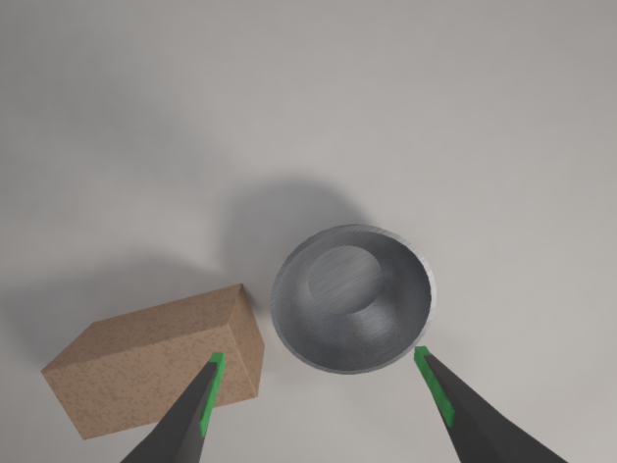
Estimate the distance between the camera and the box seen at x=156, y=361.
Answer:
18.0 centimetres
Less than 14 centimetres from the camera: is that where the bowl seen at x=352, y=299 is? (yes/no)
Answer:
no
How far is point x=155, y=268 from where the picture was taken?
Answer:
21.7 centimetres
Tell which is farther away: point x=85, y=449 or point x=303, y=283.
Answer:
point x=85, y=449
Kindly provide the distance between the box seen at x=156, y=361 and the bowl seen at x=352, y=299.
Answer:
12.9 centimetres
